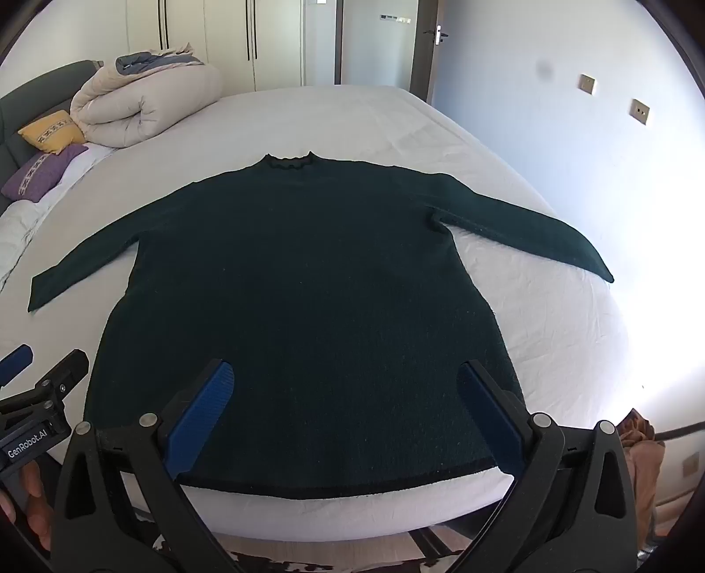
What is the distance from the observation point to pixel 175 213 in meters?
0.478

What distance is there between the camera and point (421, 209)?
463mm

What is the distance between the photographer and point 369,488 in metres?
0.202

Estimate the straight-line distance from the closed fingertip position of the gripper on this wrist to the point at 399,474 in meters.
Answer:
0.172

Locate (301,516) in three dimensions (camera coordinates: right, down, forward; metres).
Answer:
(-0.037, 0.217, 0.184)

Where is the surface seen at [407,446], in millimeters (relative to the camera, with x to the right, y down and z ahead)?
(65, 157, 226)

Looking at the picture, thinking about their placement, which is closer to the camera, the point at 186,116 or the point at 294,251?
the point at 294,251

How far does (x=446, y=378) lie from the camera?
270 mm

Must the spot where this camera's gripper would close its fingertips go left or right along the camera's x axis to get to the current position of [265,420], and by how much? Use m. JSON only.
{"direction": "left", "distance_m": 0.078}

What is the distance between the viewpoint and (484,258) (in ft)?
1.265

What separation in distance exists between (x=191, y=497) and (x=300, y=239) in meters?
0.384

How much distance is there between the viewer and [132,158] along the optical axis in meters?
0.771

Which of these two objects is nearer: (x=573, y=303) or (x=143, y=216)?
(x=573, y=303)

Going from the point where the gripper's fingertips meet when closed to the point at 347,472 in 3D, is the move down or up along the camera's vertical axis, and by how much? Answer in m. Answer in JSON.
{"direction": "down", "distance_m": 0.139}

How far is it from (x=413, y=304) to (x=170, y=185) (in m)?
0.666

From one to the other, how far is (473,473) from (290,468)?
0.184 m

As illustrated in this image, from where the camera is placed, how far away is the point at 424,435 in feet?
0.763

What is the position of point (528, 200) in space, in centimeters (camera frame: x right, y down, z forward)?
(44.0, -20.1, 50.0)

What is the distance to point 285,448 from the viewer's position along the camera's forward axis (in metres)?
0.226

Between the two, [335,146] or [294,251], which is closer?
[294,251]

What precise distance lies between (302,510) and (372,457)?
0.088 metres

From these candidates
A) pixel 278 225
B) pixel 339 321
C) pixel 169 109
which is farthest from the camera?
pixel 169 109

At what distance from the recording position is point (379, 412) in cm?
25.1

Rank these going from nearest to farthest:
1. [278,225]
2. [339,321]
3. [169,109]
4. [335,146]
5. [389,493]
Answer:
[389,493]
[339,321]
[278,225]
[335,146]
[169,109]

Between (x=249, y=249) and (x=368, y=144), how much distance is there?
500mm

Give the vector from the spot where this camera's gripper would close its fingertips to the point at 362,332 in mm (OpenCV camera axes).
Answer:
(24, 17, 182)
